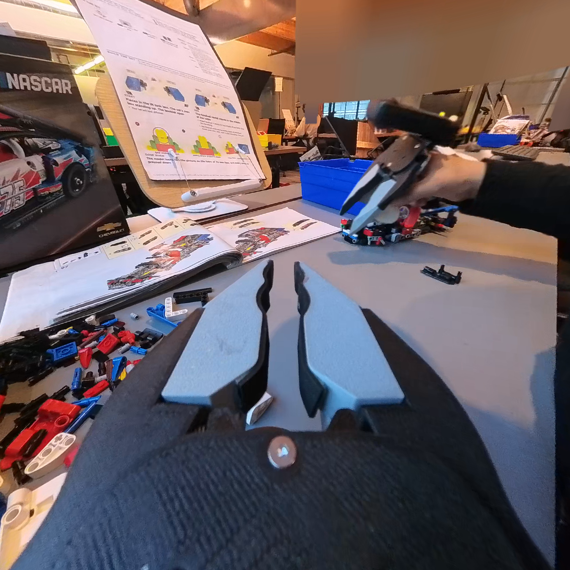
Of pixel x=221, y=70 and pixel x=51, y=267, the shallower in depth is pixel x=51, y=267.
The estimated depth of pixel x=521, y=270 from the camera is 36.7 centimetres.
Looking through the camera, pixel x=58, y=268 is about 35.6 centimetres away.
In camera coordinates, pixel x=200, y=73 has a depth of 54.4 centimetres.
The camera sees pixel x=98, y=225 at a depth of 44.8 centimetres.
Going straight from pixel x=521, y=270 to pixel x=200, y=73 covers 74.2 centimetres.
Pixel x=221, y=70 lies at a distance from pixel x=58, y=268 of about 58.6 centimetres.
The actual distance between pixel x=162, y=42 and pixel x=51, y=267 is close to 51.8 centimetres.
